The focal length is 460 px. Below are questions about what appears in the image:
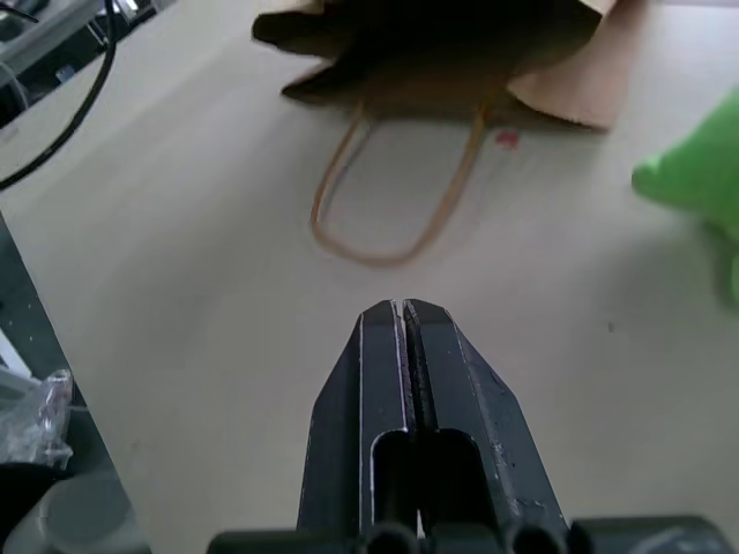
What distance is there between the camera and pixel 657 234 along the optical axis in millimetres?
176

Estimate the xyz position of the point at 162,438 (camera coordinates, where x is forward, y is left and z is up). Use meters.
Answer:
(0.201, 0.090, -0.071)

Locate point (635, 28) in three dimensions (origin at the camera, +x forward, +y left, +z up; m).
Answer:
(0.242, -0.147, 0.135)

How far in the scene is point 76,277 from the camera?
28.9 cm

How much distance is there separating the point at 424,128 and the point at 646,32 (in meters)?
0.127

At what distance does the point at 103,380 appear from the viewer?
233 mm

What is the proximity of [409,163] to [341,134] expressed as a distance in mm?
57

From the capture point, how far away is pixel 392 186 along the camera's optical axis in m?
0.238

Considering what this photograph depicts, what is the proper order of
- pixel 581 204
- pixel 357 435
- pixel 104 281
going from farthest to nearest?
pixel 104 281, pixel 581 204, pixel 357 435

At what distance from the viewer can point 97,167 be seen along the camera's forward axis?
361mm

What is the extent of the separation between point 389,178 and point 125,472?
0.616 feet

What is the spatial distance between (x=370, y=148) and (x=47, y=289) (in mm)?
228

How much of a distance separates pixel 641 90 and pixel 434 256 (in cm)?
13.3

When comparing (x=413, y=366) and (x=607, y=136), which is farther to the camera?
(x=607, y=136)

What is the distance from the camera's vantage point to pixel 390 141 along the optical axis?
258mm

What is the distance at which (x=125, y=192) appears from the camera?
32.6 cm

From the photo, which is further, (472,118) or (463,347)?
(472,118)

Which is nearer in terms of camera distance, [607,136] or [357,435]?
[357,435]

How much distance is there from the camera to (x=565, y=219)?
0.632 feet

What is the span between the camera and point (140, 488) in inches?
7.51

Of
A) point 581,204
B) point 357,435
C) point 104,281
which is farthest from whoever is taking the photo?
point 104,281

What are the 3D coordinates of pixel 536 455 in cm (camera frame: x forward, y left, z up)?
(6.0, -2.3, -2.4)

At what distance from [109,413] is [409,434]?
21.0 cm
